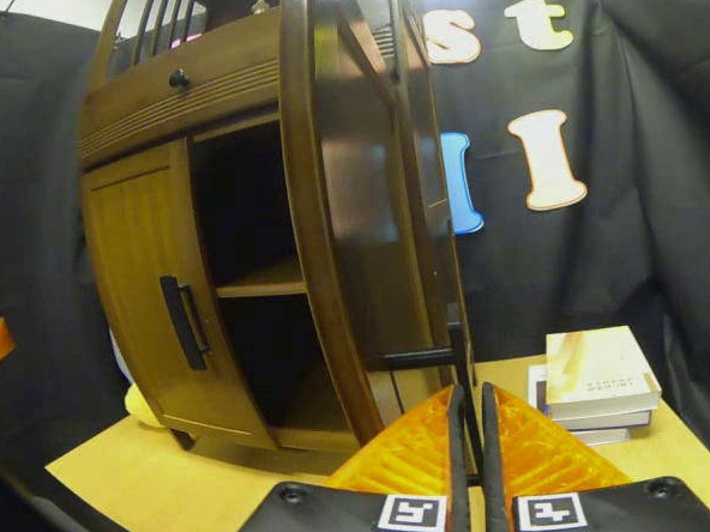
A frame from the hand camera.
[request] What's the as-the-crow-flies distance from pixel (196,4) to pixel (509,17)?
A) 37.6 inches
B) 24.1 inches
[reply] A) 37.6 inches
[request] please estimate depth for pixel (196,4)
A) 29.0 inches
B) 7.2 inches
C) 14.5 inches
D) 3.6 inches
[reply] A) 29.0 inches
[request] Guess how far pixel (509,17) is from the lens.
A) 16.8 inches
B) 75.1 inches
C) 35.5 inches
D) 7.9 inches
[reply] C) 35.5 inches
